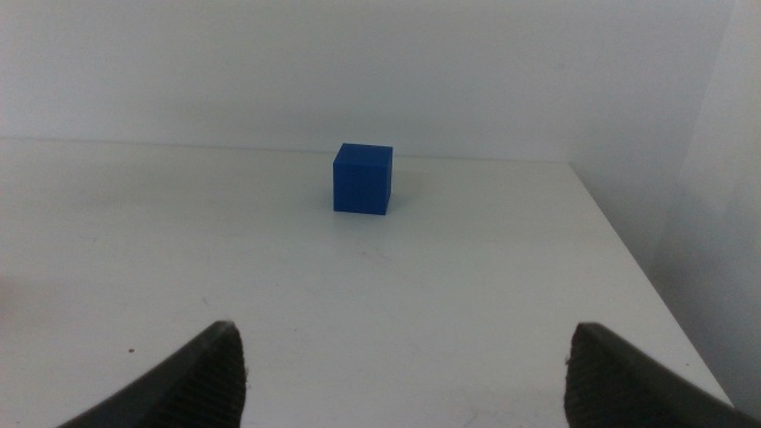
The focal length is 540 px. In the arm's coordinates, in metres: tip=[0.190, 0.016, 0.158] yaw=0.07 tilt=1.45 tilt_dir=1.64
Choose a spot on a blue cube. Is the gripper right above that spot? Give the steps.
Blue cube: at (360, 178)
Spot straight below the gripper: below the picture
Gap right in the picture: about -0.020 m
Gap up in the picture: about 0.358 m
Picture right, in the arm's axes = (cos(yaw), sin(yaw)) = (cos(0.07), sin(0.07)) = (0.998, 0.070)
Picture up, in the arm's axes = (-sin(yaw), cos(yaw)) = (-0.070, 0.998)
Move = gap right * picture right + gap up * picture up = -0.020 * (0.998, 0.070) + 0.358 * (-0.070, 0.998) = (-0.045, 0.356) m
Target = tip + move = (0.190, 0.016) + (-0.045, 0.356) = (0.145, 0.372) m
Distance to move = sqrt((-0.045)^2 + 0.356^2) = 0.359 m
Lined up (within 0.02 m)? 0.359 >= 0.02, so no
